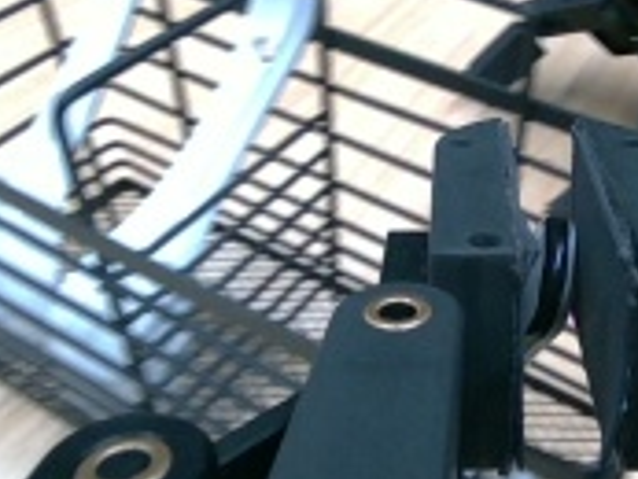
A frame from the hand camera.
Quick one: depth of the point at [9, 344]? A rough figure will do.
about 24 cm
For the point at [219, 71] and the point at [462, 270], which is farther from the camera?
the point at [219, 71]
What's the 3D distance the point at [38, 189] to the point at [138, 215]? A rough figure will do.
about 3 cm
